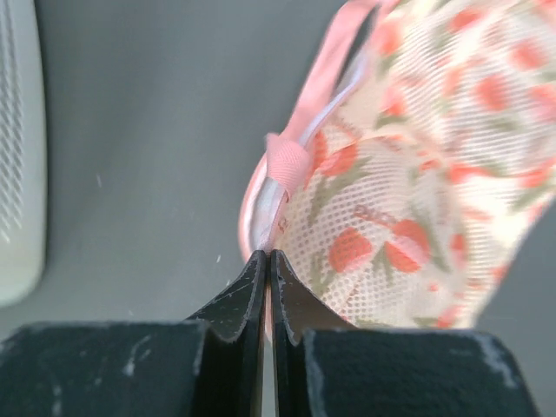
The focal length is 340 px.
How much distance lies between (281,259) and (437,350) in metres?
0.097

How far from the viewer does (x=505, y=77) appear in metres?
0.234

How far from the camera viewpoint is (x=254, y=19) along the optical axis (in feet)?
0.954

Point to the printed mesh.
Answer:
[408,174]

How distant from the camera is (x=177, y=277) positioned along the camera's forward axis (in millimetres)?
291

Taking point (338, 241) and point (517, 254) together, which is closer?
point (338, 241)

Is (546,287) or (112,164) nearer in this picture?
(546,287)

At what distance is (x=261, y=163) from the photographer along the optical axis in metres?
0.280

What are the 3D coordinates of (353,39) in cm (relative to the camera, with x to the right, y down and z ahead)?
(6.0, -13.7, 26.9)

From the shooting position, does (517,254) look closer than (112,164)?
Yes

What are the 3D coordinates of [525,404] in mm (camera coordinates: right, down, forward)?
(22, 17, 30)

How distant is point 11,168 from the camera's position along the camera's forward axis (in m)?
0.264

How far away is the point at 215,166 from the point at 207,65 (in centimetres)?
8.9

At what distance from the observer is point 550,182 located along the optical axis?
0.783 ft

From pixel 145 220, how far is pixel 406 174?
217 mm

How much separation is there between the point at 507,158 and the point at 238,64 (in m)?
0.222

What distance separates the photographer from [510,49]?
23.3 centimetres

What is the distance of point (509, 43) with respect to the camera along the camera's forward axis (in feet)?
0.766
